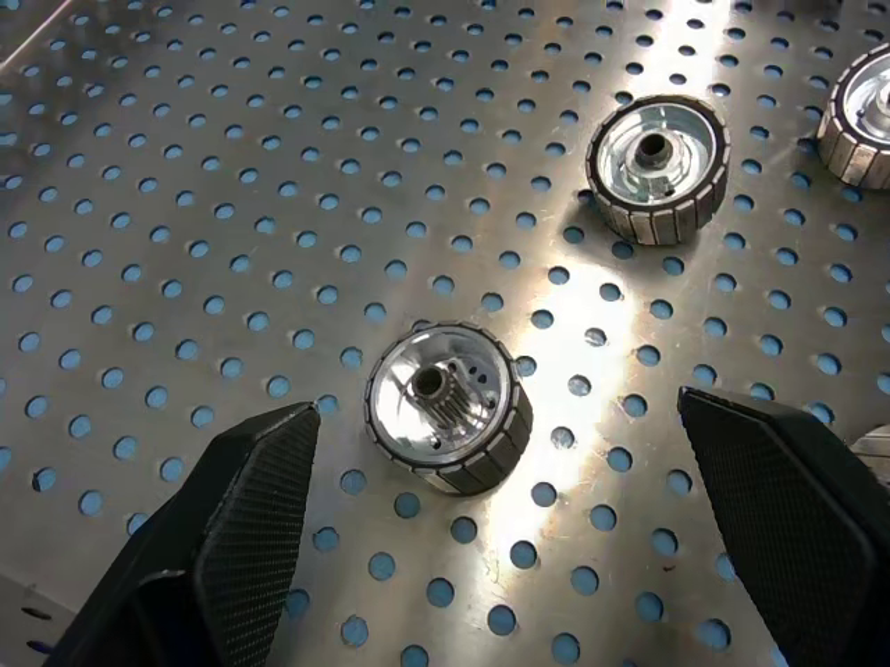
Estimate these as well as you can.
Compared to 0.026m, is the metal roller wider? Return a boolean.
True
Give me the range from the camera to the metal roller. In m, please. Roughly is fine.
The metal roller sits about 0.14m away.
